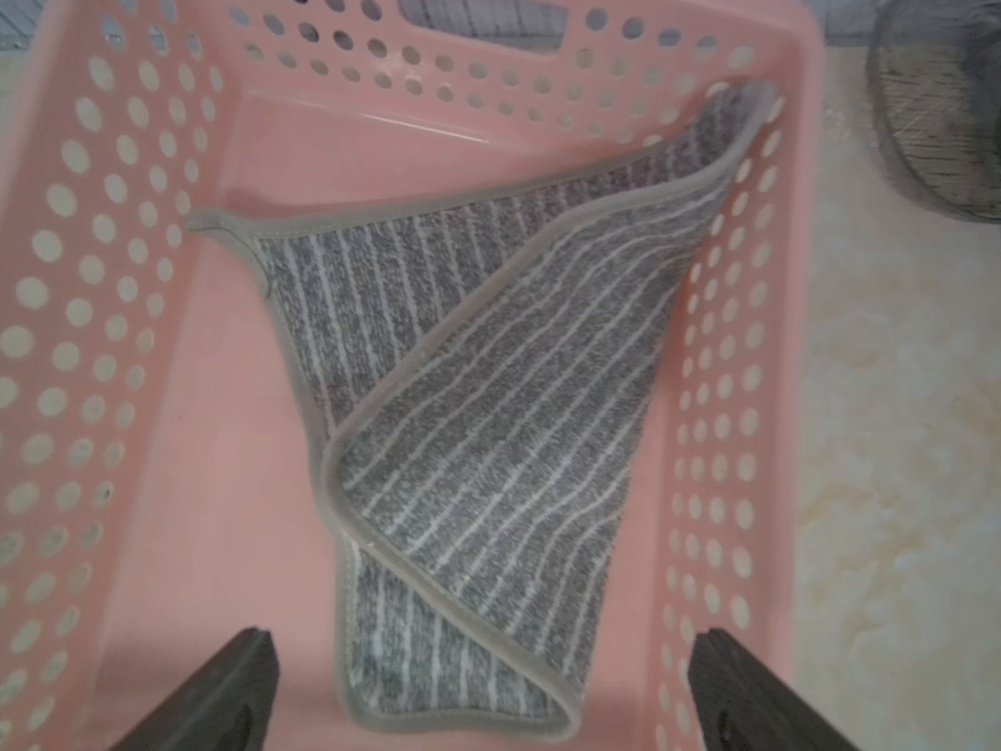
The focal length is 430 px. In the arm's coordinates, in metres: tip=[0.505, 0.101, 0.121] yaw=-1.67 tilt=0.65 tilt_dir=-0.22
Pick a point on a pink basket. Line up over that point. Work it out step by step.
Pink basket: at (111, 530)
Going straight down, the gripper lands at: (479, 545)
Offset right in the image ~ -0.155 m
Offset up in the image ~ 0.007 m
Image right, in the arm's axes = (cos(yaw), sin(yaw)) = (cos(-1.67), sin(-1.67)) = (-0.099, -0.995)
Image up, in the arm's axes = (-sin(yaw), cos(yaw)) = (0.995, -0.099)
Move = offset right * image right + offset up * image up = -0.155 * (-0.099, -0.995) + 0.007 * (0.995, -0.099) = (0.022, 0.154) m
New position = tip + move = (0.505, 0.101) + (0.022, 0.154) = (0.527, 0.255) m
Distance to move = sqrt(0.022**2 + 0.154**2) = 0.156 m
Lined up before the move (within 0.02 m)? 0.156 >= 0.02, so no
